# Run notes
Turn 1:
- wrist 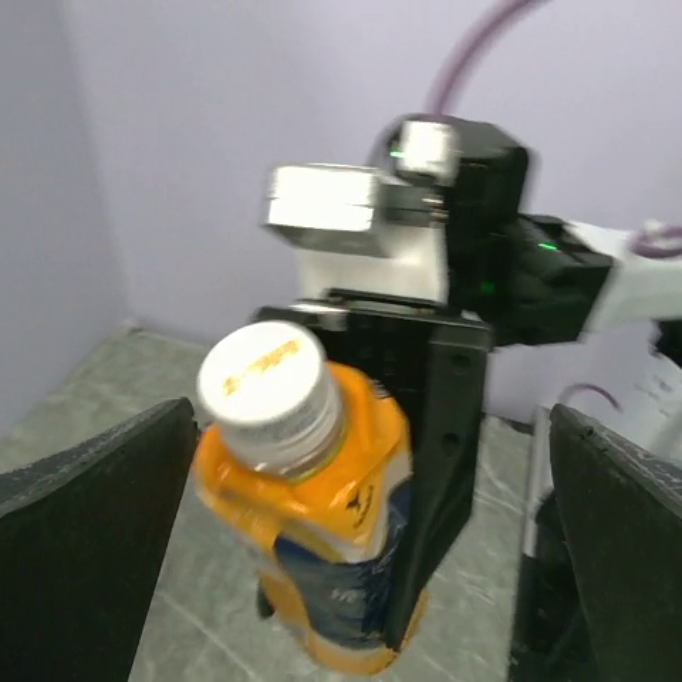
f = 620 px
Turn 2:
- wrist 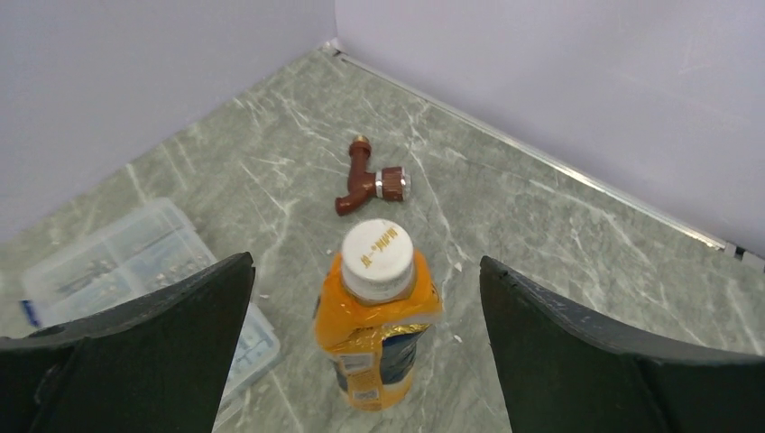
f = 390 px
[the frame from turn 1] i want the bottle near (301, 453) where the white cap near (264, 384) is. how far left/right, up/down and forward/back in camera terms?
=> Left: 0.7 cm / up: 1.7 cm / back: 0.9 cm.
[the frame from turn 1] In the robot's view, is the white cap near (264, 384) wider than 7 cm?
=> No.
